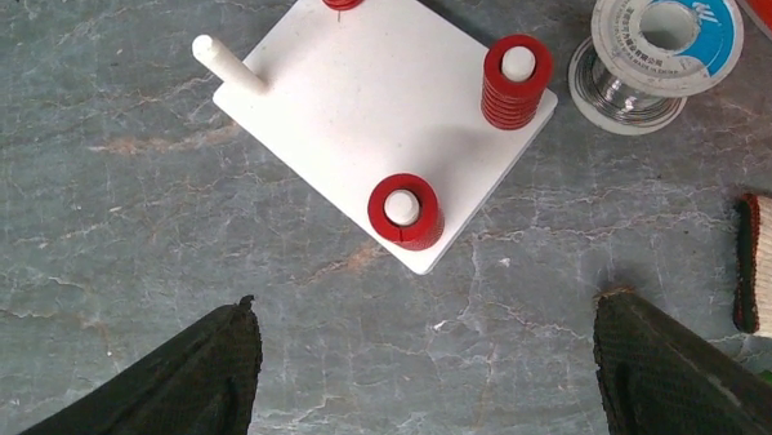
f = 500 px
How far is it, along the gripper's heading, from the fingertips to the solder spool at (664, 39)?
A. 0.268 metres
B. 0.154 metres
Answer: B
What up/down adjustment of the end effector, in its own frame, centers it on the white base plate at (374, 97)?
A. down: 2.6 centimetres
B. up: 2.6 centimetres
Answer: A
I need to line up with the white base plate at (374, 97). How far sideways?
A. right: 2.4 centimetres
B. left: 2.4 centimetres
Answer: B
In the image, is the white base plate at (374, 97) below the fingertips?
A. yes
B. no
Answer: B
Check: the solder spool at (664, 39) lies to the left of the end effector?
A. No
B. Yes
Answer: A
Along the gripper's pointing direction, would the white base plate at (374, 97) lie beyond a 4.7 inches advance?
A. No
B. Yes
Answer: B
